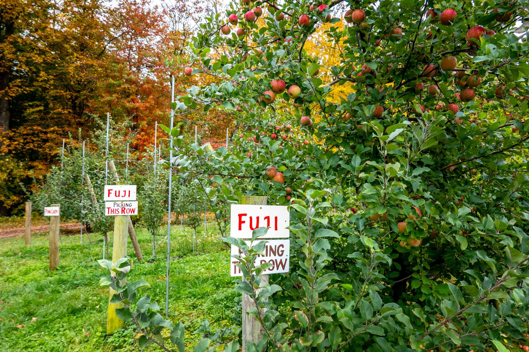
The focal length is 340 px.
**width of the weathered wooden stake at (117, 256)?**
The weathered wooden stake at (117, 256): about 0.14 meters.

